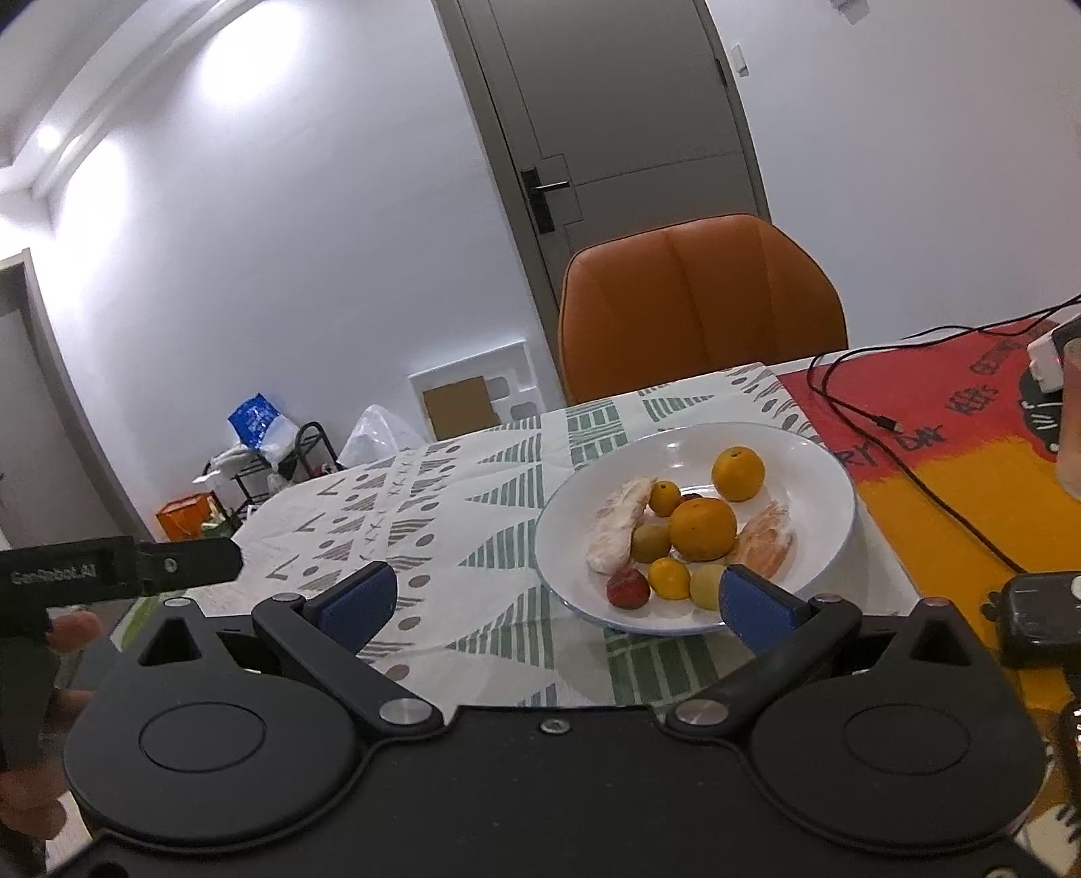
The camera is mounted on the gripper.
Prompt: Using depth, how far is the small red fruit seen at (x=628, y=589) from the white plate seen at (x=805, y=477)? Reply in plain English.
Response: Measured in 3D, the distance from the small red fruit seen at (x=628, y=589) to the white plate seen at (x=805, y=477) is 14.4cm.

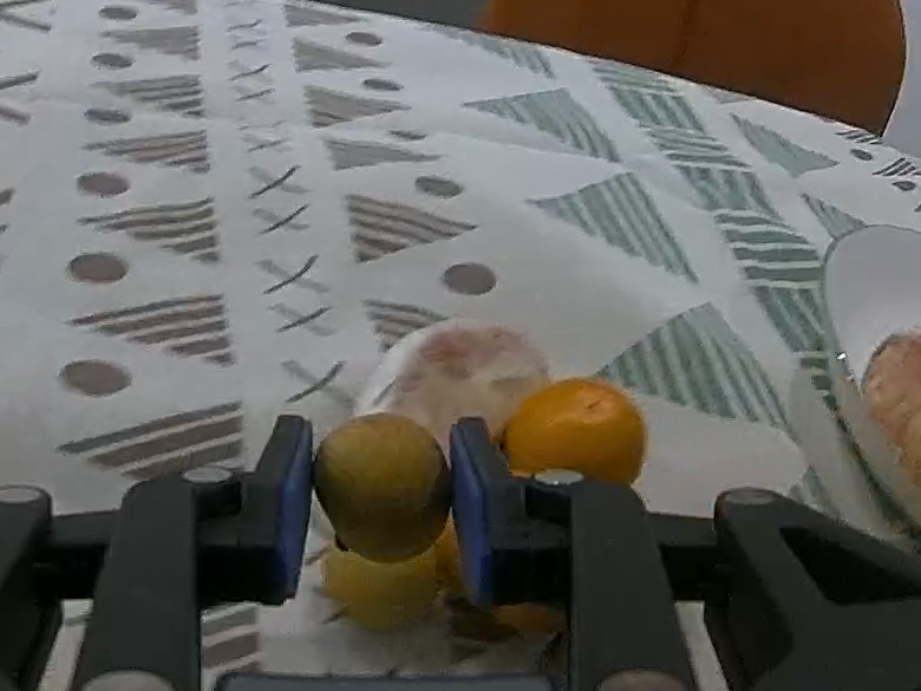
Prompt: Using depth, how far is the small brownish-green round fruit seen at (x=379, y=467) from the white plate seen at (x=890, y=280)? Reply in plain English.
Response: Measured in 3D, the distance from the small brownish-green round fruit seen at (x=379, y=467) to the white plate seen at (x=890, y=280) is 31.2cm.

